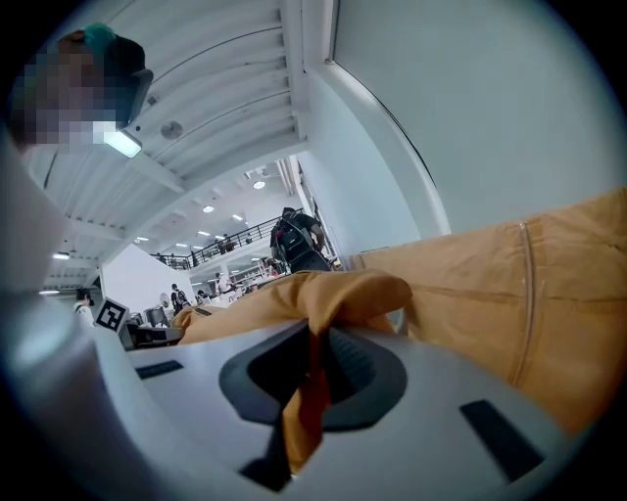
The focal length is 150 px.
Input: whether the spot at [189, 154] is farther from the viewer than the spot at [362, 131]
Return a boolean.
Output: true
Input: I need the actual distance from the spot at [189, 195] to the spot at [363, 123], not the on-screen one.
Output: 2.38 m
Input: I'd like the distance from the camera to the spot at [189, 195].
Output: 1.73 m
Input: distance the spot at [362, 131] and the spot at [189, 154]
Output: 2.04 m
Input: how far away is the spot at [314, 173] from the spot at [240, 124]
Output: 1.25 m
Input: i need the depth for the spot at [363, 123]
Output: 0.66 m
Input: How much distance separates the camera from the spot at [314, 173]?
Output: 2.19 m
